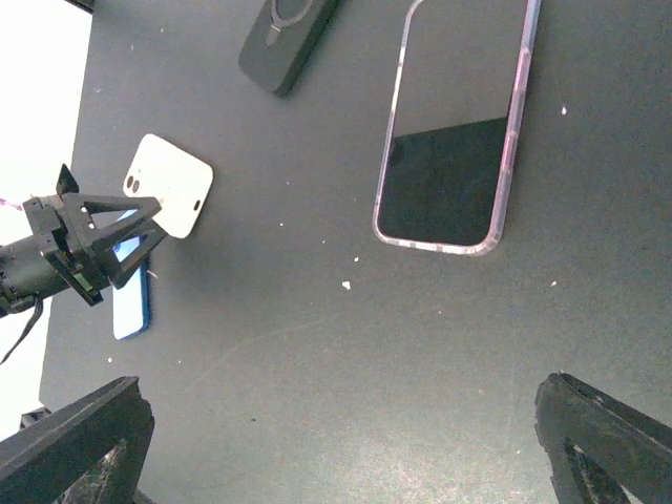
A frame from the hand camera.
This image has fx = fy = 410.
The spot at (276, 353) is how far from the camera? In centimeters, please.
=> 30.3
is the spot at (467, 239) nearer to camera compared to the spot at (182, 323)
Answer yes or no.
=> yes
Compare the depth of the spot at (378, 229) and the spot at (166, 376); which is closer to the camera?
=> spot at (378, 229)
The spot at (182, 323) from the spot at (166, 376), distance? In centimeters, please.
=> 5.7
Please estimate how far the spot at (276, 353) lies from the spot at (467, 239). In centimeters, please.
=> 16.5
Determine whether the spot at (335, 477) is located at a distance greater than 13 centimeters from the camera. Answer yes or no.
=> yes
How far would I have to move to get from the spot at (378, 229) to the spot at (335, 477) in a straight line? In centimeters, please.
=> 15.7
What's the depth of the spot at (406, 476) in this frame? In centimeters, please.
=> 22.5
